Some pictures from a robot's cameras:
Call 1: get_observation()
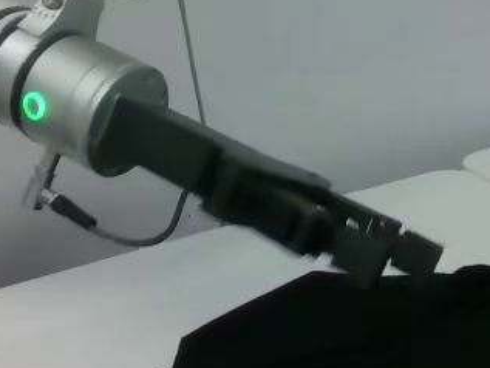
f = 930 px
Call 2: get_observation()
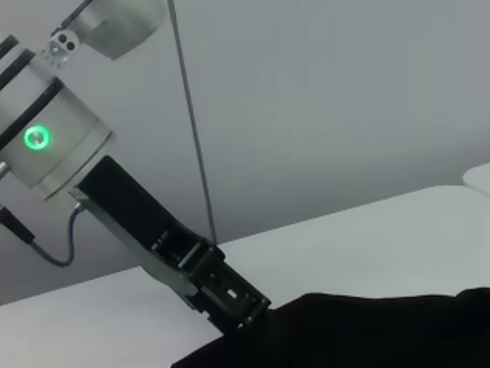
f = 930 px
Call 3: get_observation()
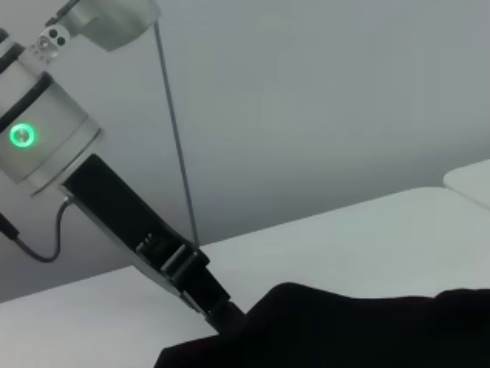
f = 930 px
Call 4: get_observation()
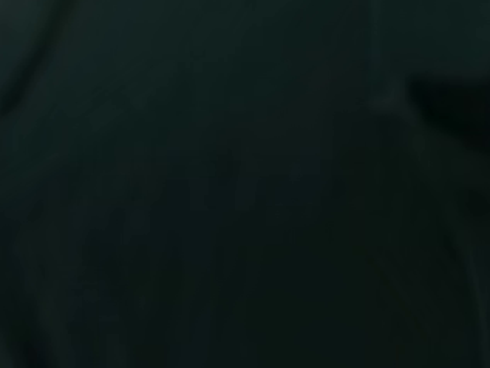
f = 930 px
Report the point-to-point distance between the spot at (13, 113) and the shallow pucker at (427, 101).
Approximately 22.0 centimeters.
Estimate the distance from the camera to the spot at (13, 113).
Approximately 42.7 centimeters.
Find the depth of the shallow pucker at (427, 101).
Approximately 27.5 centimeters.
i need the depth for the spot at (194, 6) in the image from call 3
Approximately 78.8 centimeters.
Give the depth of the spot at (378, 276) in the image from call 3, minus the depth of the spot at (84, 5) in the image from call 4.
24.5 centimeters.
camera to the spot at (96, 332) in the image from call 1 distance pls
Approximately 65.8 centimeters.
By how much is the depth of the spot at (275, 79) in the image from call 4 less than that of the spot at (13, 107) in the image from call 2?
17.4 centimeters.
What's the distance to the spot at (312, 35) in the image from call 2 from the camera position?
Approximately 81.2 centimeters.
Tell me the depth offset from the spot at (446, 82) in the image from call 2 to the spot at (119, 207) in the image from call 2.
Approximately -32.3 centimeters.
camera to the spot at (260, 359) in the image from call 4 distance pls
Approximately 27.6 centimeters.
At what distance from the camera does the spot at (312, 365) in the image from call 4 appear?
Approximately 26.4 centimeters.
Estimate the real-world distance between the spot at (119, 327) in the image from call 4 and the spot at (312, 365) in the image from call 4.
Approximately 8.4 centimeters.
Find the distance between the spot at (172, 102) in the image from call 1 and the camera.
Approximately 83.8 centimeters.
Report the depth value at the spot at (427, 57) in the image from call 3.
Approximately 84.9 centimeters.
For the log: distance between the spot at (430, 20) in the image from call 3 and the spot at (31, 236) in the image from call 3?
Approximately 40.1 centimeters.
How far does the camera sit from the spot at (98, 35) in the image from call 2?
Approximately 52.3 centimeters.
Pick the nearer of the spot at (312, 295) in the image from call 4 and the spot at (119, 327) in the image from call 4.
The spot at (312, 295) in the image from call 4.
